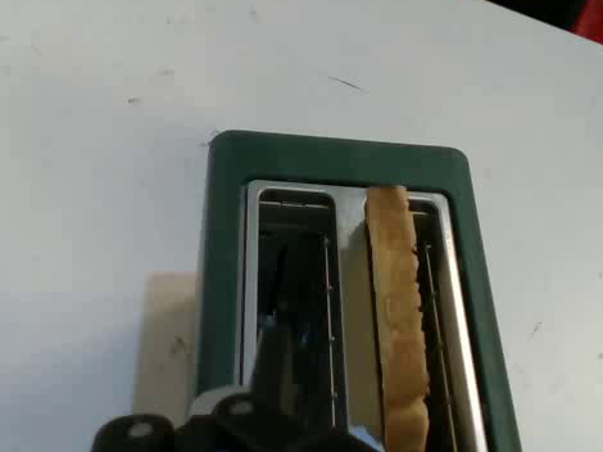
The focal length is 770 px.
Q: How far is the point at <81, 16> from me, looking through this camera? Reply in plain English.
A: The camera is separated from the point at <81, 16> by 62.9 cm.
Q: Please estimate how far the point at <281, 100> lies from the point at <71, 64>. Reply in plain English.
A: The vector from the point at <281, 100> to the point at <71, 64> has a length of 16.2 cm.
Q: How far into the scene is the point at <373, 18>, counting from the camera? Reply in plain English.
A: The z-distance from the camera to the point at <373, 18> is 67.5 cm.
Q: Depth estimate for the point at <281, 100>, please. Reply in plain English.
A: The point at <281, 100> has a depth from the camera of 60.5 cm.
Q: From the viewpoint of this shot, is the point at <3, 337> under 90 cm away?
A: yep
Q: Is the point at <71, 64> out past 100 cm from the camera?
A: nope
